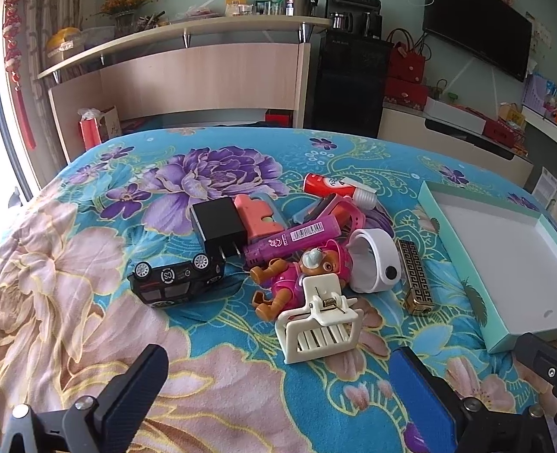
Q1. Is the wooden counter at (194, 77) more than 90 centimetres from where the picture was taken?
A1. yes

Q2. Who is nearer to the camera, the gold patterned bar at (414, 278) or the black cabinet at (347, 85)?
A2. gold patterned bar

Q3. Which is further off, the black charger at (218, 226) or the red tube at (334, 187)?
A3. red tube

Q4. In terms of distance from the camera, does the purple marker at (293, 241) exceed the black toy car at (175, 278)?
A4. yes

Q5. Guess how far the cloth-covered table at (56, 267) is from the lens. (in centimeters)
A5. 19.8

Q6. depth of the surface at (236, 85)
(in centimeters)
A6. 132.1

Q7. How far is the surface at (204, 71) from where the picture was taken? (in centimeters)
A7. 125.8

